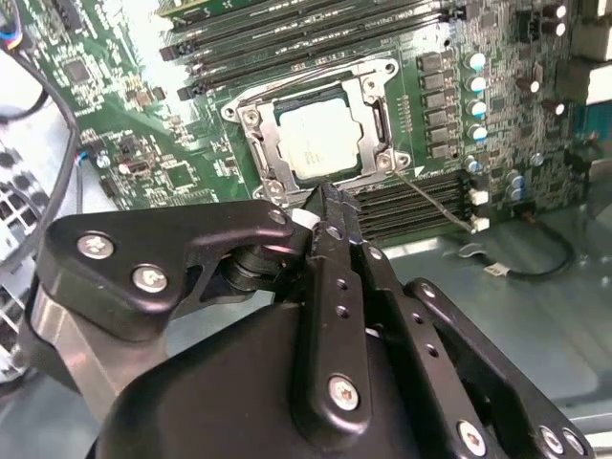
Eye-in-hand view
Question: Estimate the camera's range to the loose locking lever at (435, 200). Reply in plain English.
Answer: Roughly 24.9 cm from the viewpoint.

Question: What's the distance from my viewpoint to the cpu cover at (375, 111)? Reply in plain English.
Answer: Somewhere near 21.6 cm.

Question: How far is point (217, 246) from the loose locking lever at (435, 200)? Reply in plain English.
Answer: Around 19.2 cm.

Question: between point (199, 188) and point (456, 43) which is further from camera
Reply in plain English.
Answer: That would be point (199, 188).

